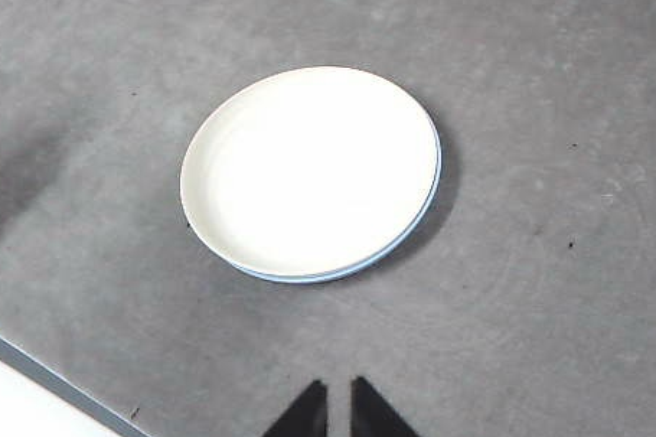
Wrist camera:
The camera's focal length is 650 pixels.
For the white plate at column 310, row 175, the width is 20 centimetres.
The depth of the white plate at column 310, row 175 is 53 centimetres.
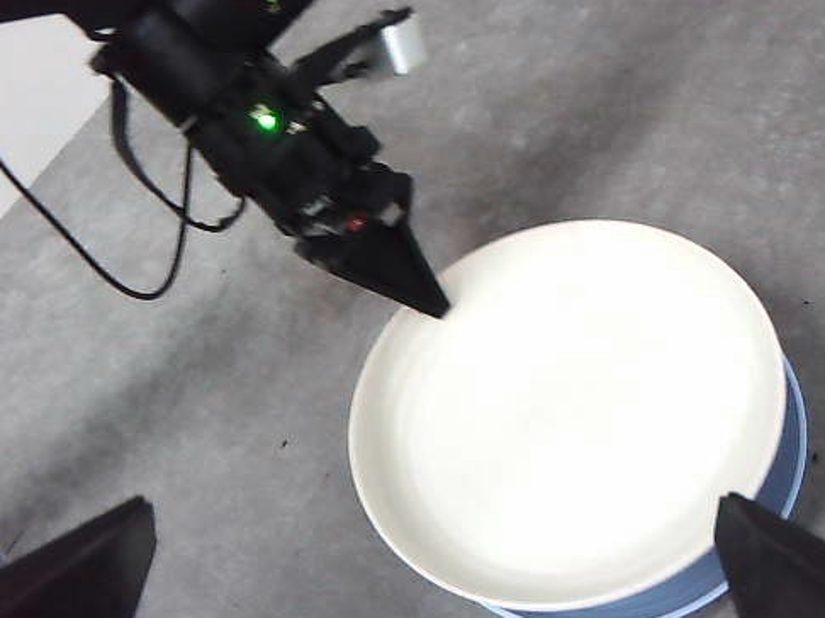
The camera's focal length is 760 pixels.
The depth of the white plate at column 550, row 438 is 38 centimetres.
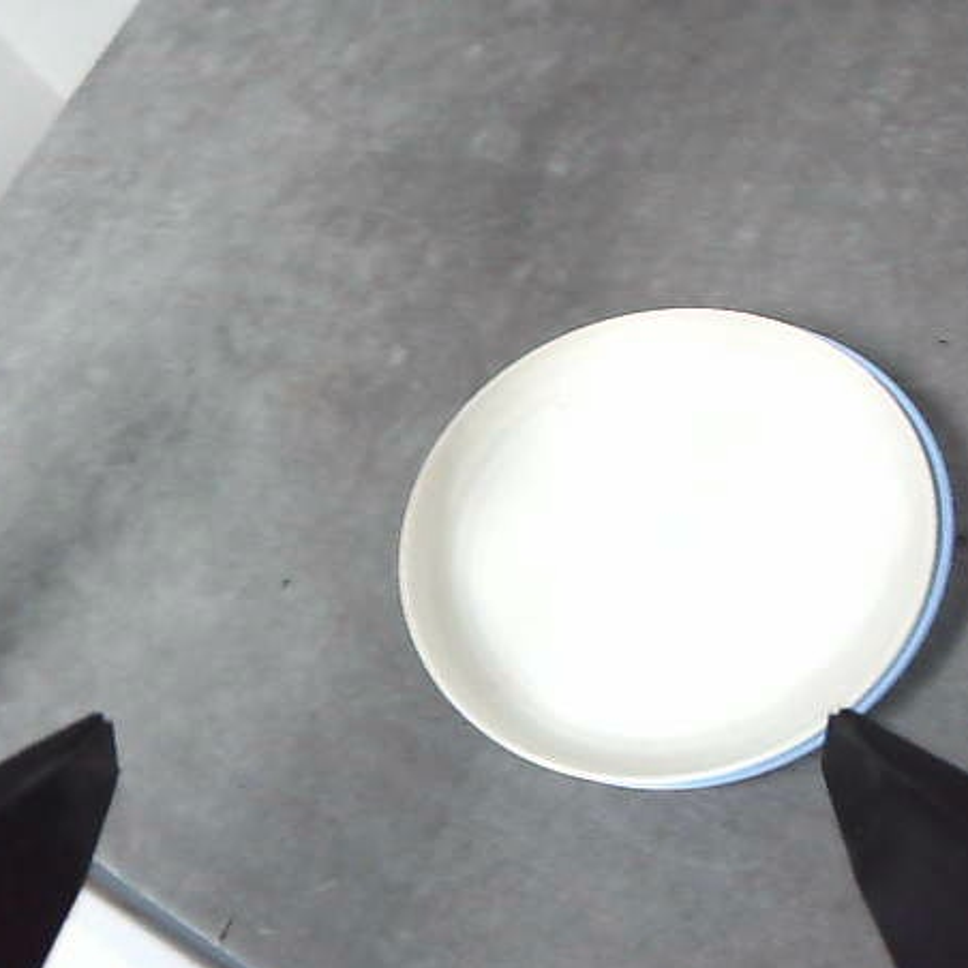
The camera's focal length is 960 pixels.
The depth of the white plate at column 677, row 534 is 39 centimetres.
